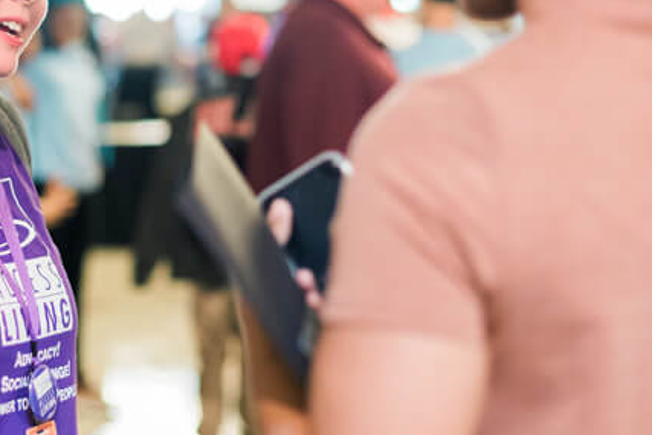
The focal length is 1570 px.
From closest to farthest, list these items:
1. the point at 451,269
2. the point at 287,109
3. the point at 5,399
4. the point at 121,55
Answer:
the point at 451,269 → the point at 5,399 → the point at 287,109 → the point at 121,55

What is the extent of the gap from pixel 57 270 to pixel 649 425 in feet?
3.32

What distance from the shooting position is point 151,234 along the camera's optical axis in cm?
609

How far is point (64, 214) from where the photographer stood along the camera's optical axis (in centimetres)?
613

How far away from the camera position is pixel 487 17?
1.16m

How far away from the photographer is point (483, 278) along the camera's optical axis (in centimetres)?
98

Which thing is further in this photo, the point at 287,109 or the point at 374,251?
the point at 287,109

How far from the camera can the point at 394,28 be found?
9.39 meters

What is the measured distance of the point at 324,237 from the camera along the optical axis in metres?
1.37

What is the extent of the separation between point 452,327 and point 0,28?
1.02 m

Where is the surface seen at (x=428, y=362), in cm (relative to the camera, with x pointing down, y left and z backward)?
(9, -6, -98)

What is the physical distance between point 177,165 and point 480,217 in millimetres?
5086

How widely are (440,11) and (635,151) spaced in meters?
6.80

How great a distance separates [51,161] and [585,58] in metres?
5.64

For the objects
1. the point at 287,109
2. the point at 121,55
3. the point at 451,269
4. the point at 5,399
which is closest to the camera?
the point at 451,269

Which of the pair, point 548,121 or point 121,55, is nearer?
point 548,121

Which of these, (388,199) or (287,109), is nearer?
(388,199)

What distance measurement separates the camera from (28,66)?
6739 millimetres

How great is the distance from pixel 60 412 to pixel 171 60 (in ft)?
40.9

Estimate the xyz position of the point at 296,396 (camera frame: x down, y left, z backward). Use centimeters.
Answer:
(13, 2, -113)

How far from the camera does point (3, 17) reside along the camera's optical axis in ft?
6.04

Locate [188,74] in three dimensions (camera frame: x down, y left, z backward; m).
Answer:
(-1.27, 1.21, -13.77)

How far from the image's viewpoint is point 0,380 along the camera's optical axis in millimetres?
1723
